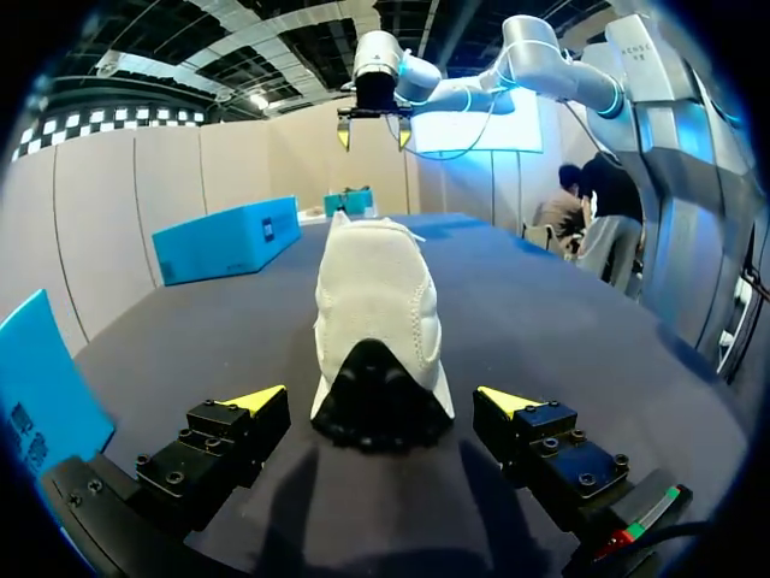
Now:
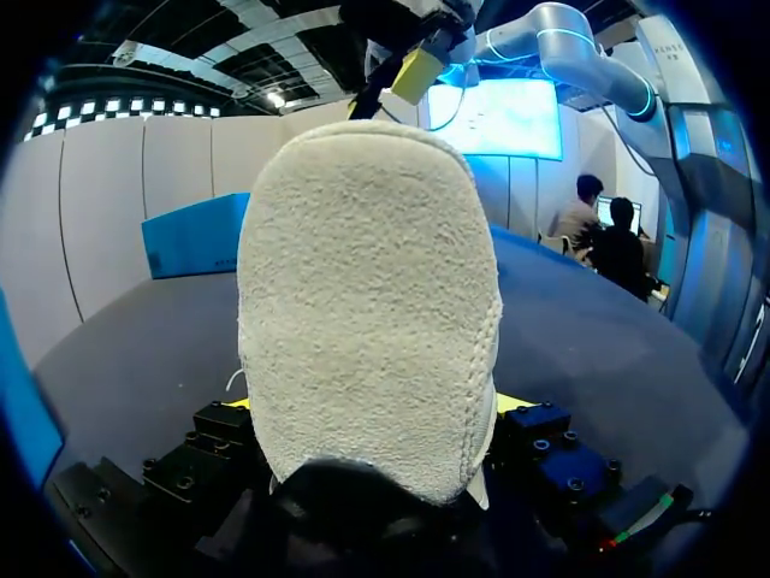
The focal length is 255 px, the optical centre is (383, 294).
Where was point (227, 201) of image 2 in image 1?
[237, 213]
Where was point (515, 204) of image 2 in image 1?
[500, 196]
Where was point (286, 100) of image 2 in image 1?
[270, 101]
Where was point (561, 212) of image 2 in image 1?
[544, 202]
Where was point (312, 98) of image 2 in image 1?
[295, 97]
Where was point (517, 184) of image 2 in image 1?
[502, 176]
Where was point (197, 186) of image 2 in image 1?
[189, 194]
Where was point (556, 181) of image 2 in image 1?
[539, 171]
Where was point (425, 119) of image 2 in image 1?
hidden
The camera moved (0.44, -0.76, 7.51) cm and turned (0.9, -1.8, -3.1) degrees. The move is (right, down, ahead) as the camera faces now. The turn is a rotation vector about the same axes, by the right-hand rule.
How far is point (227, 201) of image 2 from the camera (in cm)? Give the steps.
Same point in image 1: (237, 213)
Lens distortion: too large to triangulate
Estimated depth ≈ 35.8 cm
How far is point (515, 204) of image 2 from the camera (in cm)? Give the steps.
Same point in image 1: (500, 196)
Lens distortion: too large to triangulate
Estimated depth ≈ 186.0 cm
